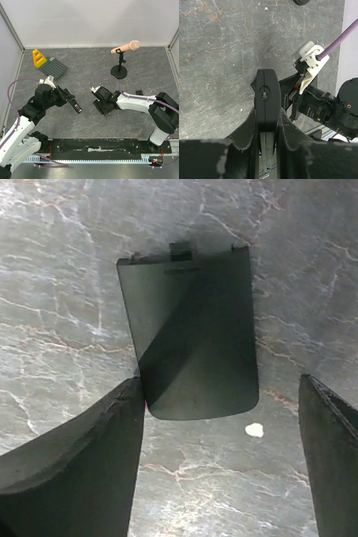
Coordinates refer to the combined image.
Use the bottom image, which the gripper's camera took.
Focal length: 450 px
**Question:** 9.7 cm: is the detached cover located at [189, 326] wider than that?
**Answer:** no

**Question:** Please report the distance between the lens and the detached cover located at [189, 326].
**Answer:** 13.8 cm

